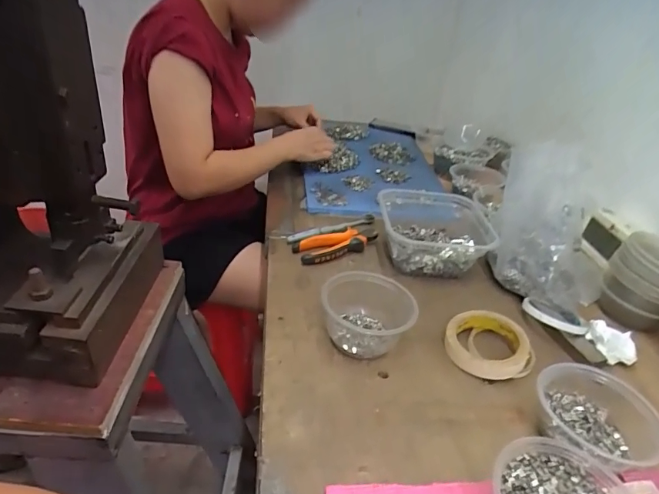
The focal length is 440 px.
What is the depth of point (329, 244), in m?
0.705
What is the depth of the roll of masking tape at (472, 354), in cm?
55.4
